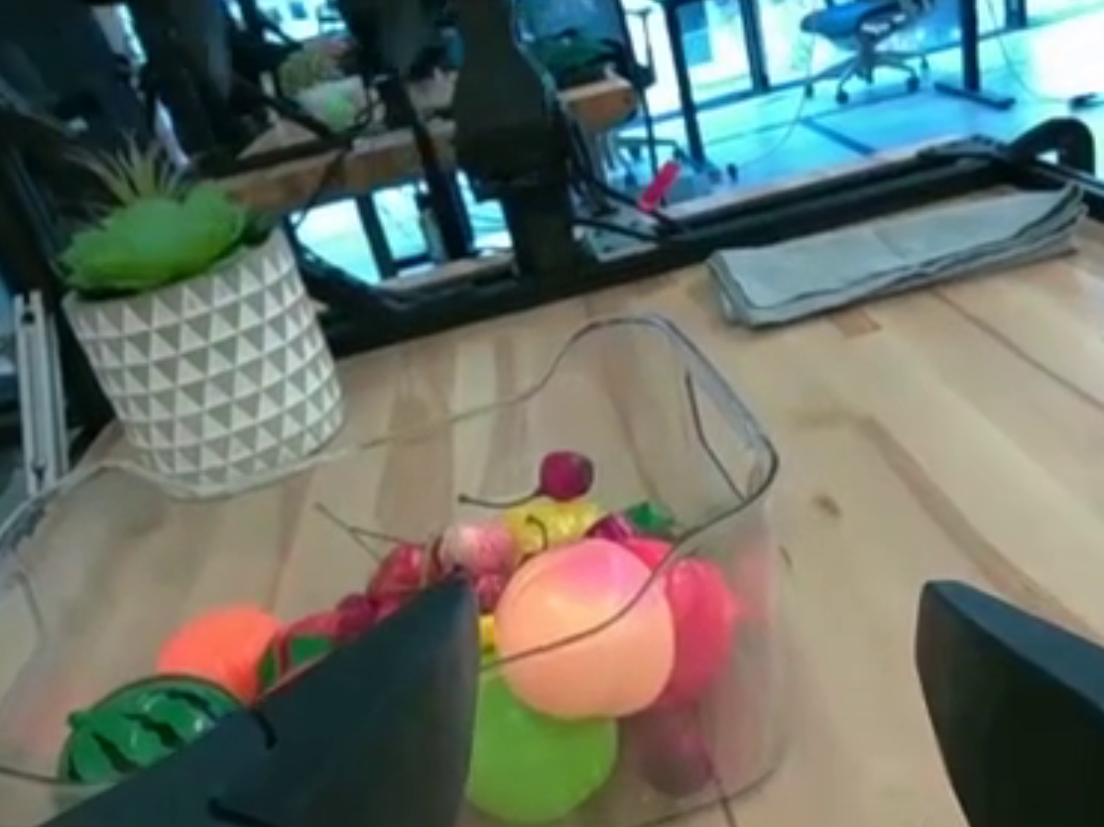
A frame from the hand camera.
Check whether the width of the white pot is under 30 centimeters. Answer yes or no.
yes
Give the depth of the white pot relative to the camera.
54.3 centimeters
